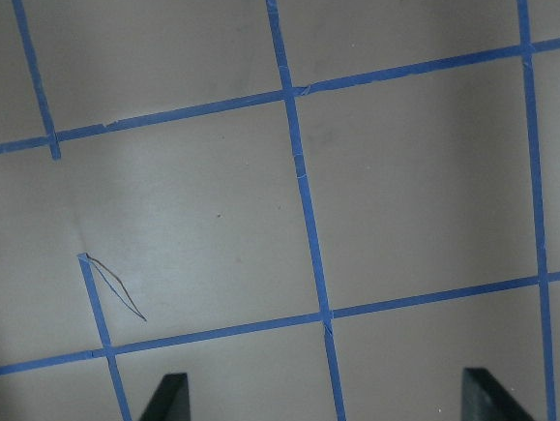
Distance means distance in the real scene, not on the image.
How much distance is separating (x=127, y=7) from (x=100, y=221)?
0.712ft

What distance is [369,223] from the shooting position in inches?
18.69

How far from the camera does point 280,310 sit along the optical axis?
1.621ft

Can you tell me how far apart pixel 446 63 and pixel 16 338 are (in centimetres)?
54.8

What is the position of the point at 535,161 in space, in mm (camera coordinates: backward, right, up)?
(-459, 264, 51)

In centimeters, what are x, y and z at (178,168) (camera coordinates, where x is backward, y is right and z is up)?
(-47.0, -10.5, 4.3)

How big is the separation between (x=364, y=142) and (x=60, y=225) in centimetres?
33.2

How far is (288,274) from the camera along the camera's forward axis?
487 mm

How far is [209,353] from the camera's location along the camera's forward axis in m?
0.505

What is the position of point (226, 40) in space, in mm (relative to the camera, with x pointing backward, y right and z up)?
(-447, -52, 168)

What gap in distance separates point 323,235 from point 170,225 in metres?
0.163

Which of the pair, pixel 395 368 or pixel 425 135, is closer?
pixel 425 135

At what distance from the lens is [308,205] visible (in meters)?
0.473

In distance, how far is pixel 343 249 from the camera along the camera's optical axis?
48.1 centimetres

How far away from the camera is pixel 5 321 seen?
505 millimetres

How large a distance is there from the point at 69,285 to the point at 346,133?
0.342 m

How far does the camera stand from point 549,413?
1.669ft

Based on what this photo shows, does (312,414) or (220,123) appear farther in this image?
(312,414)

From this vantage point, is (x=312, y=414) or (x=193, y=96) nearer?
(x=193, y=96)

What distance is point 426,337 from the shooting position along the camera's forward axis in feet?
1.626

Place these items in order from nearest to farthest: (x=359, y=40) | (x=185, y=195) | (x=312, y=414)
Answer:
(x=359, y=40) → (x=185, y=195) → (x=312, y=414)

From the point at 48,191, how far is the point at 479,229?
45.6 cm

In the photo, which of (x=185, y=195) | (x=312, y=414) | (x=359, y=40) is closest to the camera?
(x=359, y=40)
